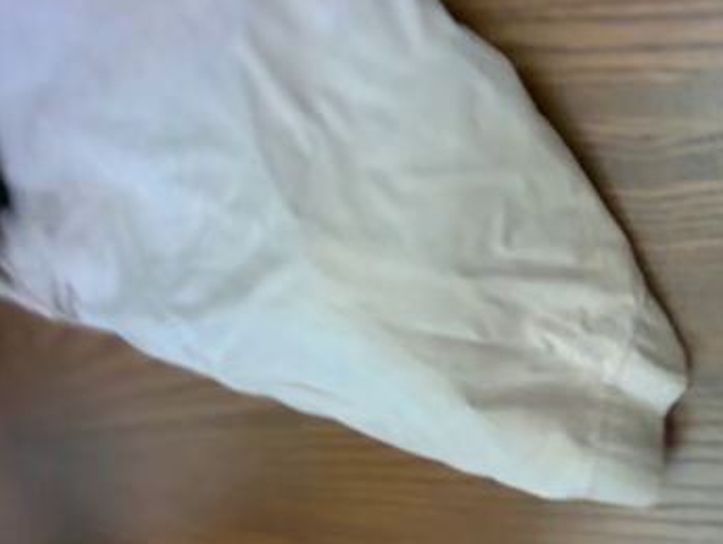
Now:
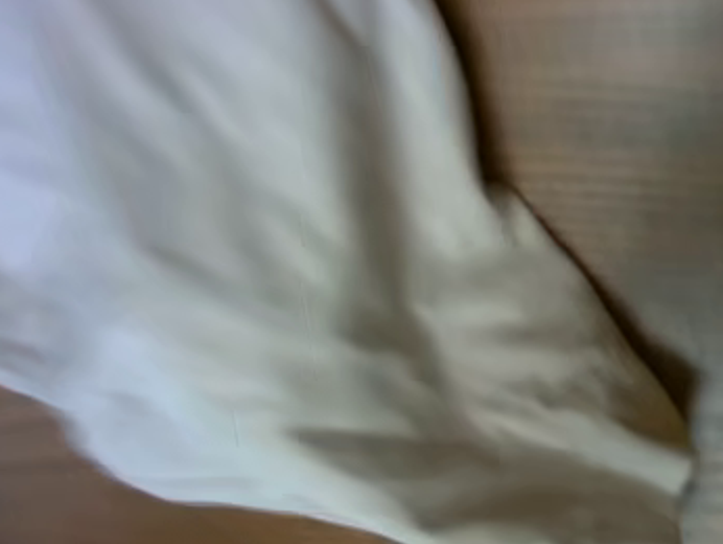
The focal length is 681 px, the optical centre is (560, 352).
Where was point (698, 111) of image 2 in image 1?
[645, 158]
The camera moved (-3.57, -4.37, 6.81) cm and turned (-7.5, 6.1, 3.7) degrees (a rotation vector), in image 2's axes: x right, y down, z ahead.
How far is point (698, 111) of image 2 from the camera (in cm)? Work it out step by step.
In image 1: (645, 158)
Lens distortion: small
With the camera's turn undone = (645, 158) rotated by (7.5, -6.1, -3.7) degrees = (558, 56)
Disparity in x = 558 - 698 = -140 px
Pixels from centre = 558 - 560 = -2 px
Depth = (focal length × move right - pixels from centre × move ahead) / disparity = (681 × (-3.57) - (-2) × 6.81) / (-140) = (-2431.17 - (-13.62)) / (-140) = -2417.55 / (-140) = 17.3 cm
